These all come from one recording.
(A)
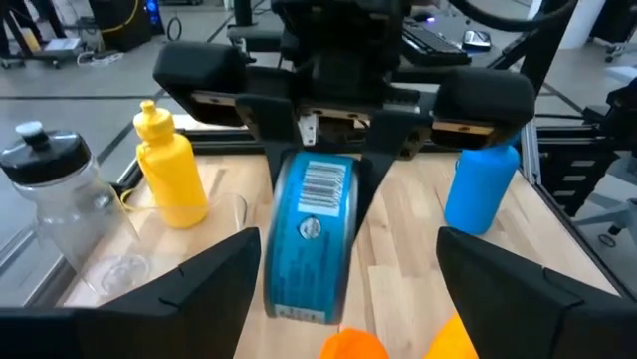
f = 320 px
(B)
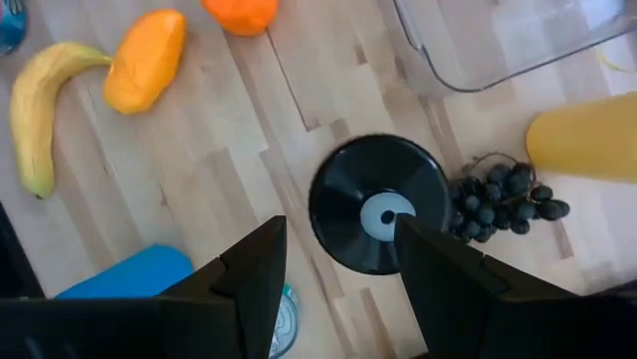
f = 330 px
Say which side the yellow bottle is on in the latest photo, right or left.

right

